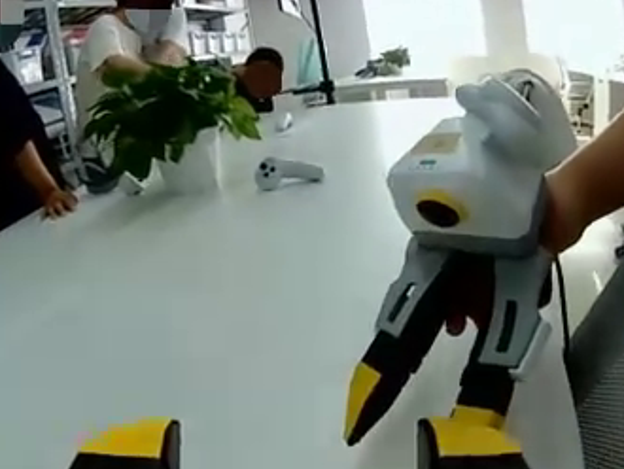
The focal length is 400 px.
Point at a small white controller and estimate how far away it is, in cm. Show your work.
Position in the image: (271, 173)
Opposite edges: (254, 173), (322, 173)
Size in the image = 322 - 254 = 68 px
Actual size ≈ 12.8 cm
Distance = focal length × actual size / size in the image = 400 × 12.8 / 68 = 75.3 cm
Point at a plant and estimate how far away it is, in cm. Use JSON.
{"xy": [150, 116], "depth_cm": 68.9}
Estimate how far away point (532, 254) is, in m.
0.198
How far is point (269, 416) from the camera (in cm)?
26.1
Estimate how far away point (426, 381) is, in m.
0.270
